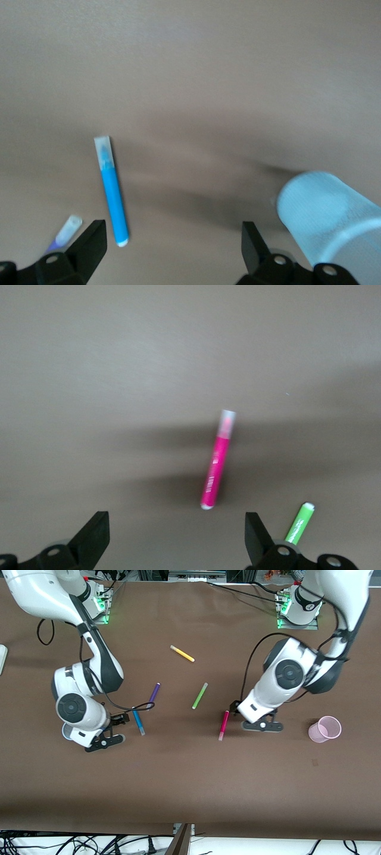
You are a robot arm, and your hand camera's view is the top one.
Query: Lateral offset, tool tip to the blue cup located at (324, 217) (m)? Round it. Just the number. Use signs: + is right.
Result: 0.12
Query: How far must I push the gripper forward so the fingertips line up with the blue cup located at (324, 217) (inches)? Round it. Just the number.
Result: 1
